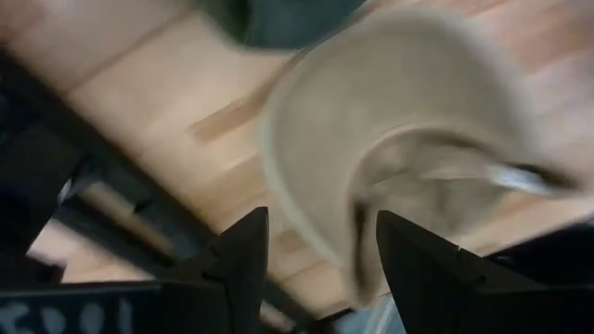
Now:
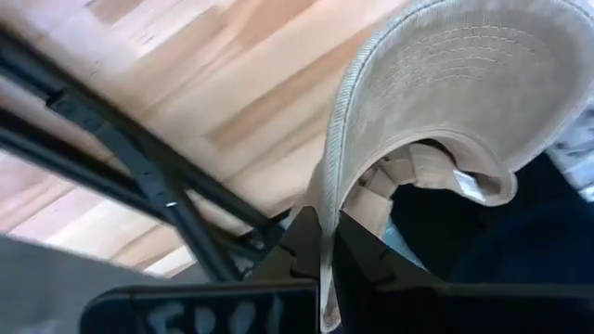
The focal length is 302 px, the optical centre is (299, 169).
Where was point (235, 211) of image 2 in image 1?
[282, 307]
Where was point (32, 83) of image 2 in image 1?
[126, 194]
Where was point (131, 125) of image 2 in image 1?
[203, 229]
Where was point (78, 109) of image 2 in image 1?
[159, 218]
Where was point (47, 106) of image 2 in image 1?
[134, 215]
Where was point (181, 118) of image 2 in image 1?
hidden
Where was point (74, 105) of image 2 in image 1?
[157, 214]
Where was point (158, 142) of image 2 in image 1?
hidden
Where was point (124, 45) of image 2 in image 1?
[213, 161]
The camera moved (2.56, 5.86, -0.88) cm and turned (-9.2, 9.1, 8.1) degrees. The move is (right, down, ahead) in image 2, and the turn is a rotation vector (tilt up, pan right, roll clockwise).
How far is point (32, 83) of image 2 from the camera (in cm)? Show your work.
Same point in image 1: (126, 194)
Lens distortion: small
With the camera's turn undone = (126, 194) rotated by (9.2, -9.1, -8.1) degrees = (60, 176)
Shift in y = 176 - 83 = 93 px
Pixels from centre = 176 - 169 = 7 px
Depth = (focal length * move down - pixels from centre * move ahead) / shift = (302 * 5.86 - 7 * (-0.88)) / 93 = (1769.72 - (-6.16)) / 93 = 1775.88 / 93 = 19.1 cm
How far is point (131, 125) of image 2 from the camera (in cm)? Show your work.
Same point in image 1: (203, 229)
Lens distortion: small
With the camera's turn undone = (203, 229) rotated by (9.2, -9.1, -8.1) degrees = (157, 199)
Shift in y = 199 - 125 = 74 px
Pixels from centre = 199 - 169 = 30 px
Depth = (focal length * move down - pixels from centre * move ahead) / shift = (302 * 5.86 - 30 * (-0.88)) / 74 = (1769.72 - (-26.4)) / 74 = 1796.12 / 74 = 24.3 cm
